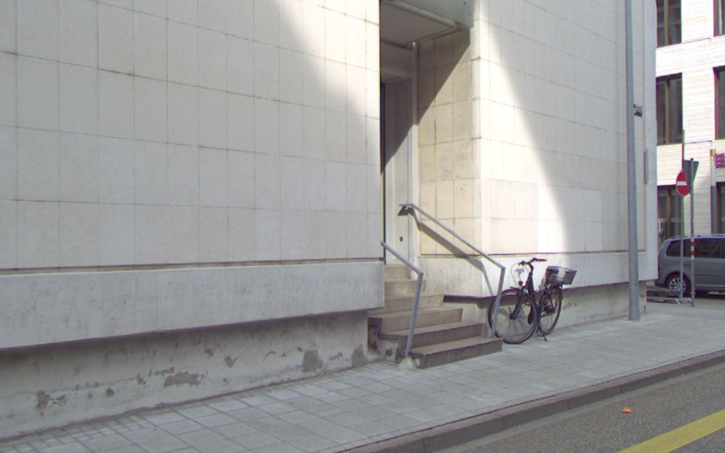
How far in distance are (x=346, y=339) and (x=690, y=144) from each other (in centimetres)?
2288

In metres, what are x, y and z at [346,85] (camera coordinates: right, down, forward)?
(-0.17, -1.43, 7.34)

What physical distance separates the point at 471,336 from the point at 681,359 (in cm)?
253

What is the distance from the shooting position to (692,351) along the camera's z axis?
9.00 m

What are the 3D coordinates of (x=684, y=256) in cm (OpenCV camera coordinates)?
(865, 79, 1899)

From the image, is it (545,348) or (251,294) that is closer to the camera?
(251,294)

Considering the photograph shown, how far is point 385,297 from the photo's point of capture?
766 centimetres

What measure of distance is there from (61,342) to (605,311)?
931 cm

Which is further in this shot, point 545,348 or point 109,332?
point 545,348

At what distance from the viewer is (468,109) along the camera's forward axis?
929 cm

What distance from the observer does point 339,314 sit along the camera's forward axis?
737cm

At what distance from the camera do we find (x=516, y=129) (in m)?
9.72

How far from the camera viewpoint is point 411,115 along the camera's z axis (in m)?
9.89

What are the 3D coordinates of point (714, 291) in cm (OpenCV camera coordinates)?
(970, 174, 1945)

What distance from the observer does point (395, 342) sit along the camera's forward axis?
785 cm

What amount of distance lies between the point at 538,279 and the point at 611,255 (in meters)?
2.42

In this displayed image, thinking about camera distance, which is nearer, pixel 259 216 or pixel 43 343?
pixel 43 343

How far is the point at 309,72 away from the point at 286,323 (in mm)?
2423

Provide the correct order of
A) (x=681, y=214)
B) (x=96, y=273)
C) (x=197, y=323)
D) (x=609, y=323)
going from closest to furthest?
1. (x=96, y=273)
2. (x=197, y=323)
3. (x=609, y=323)
4. (x=681, y=214)

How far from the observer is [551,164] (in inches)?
412

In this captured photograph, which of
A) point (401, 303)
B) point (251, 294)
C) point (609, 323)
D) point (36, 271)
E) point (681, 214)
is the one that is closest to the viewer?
point (36, 271)

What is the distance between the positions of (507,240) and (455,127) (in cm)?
165

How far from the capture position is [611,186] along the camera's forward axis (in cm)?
1196
